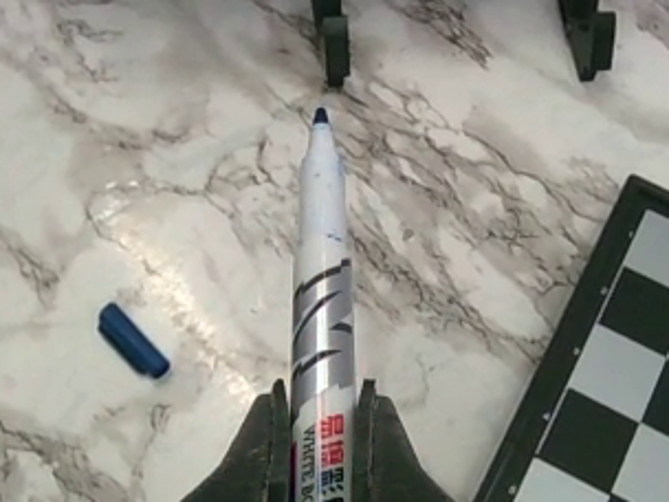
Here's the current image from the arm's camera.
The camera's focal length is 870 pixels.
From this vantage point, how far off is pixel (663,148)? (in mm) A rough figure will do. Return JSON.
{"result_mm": 471}
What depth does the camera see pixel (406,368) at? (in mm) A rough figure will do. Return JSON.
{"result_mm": 408}
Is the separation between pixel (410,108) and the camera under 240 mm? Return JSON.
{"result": false}
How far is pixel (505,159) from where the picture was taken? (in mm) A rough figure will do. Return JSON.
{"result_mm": 464}
